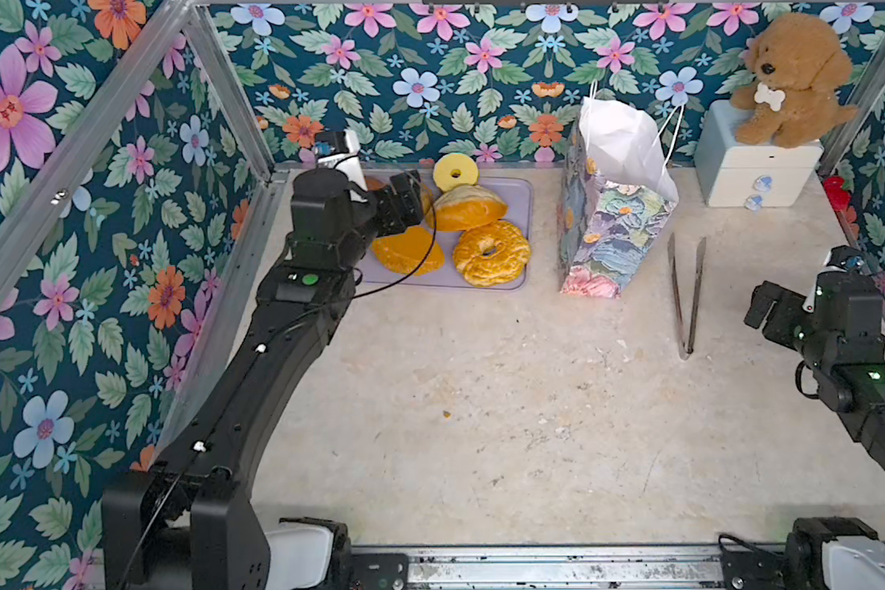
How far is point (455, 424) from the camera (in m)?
0.892
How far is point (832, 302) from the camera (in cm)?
63.5
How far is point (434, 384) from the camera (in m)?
0.930
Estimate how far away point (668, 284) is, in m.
1.044
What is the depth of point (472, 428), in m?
0.886
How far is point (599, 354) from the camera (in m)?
0.963
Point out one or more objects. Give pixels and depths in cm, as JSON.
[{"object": "brown plush dog", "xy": [799, 83], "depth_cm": 93.1}, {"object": "aluminium frame post", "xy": [879, 107], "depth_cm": 109.1}, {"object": "red strawberry toy", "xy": [834, 191], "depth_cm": 119.9}]
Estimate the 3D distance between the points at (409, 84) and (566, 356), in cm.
58.0
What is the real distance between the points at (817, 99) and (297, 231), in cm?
84.1
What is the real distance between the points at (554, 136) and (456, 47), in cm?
27.1
